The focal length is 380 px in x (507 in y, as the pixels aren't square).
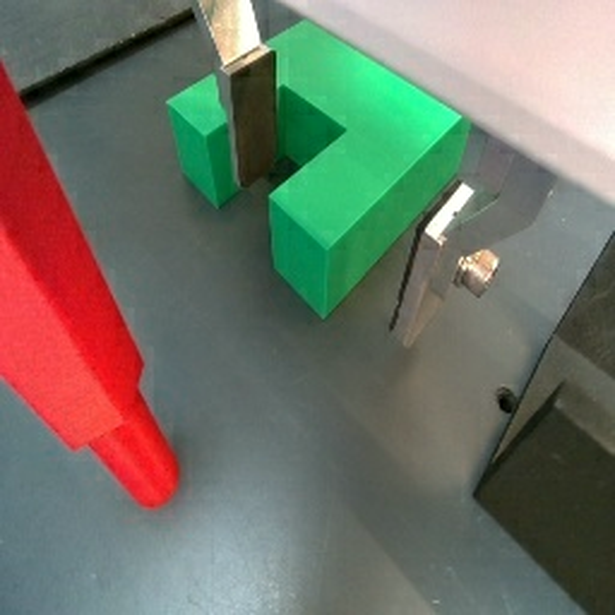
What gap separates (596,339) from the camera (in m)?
0.130

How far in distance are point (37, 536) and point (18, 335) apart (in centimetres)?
8.2

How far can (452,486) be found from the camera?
0.120 metres

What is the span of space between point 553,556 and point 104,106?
0.263m

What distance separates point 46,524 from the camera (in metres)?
0.114

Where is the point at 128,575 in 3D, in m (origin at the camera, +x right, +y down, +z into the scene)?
(-0.050, 0.058, 0.108)

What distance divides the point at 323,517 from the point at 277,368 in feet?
0.140

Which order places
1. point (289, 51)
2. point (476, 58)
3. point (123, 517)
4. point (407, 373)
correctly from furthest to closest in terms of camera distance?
point (289, 51), point (407, 373), point (123, 517), point (476, 58)

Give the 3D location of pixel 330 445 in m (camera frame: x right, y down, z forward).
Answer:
(0.010, 0.034, 0.126)

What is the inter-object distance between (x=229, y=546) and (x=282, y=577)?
17 millimetres

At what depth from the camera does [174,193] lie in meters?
0.185

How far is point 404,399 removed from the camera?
134mm

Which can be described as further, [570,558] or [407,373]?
[407,373]

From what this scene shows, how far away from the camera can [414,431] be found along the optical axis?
0.128 m

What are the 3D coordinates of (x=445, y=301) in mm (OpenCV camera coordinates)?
(59, -3, 154)

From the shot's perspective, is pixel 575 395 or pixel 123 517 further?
pixel 123 517

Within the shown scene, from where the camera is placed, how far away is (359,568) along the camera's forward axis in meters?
0.109

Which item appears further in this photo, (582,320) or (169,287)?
(169,287)

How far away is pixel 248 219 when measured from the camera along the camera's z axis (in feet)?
0.578

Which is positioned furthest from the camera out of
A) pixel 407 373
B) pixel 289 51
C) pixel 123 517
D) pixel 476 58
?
pixel 289 51

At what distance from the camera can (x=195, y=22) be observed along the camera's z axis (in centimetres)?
27.1

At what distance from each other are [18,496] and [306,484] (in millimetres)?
92

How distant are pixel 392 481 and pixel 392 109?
0.117 m
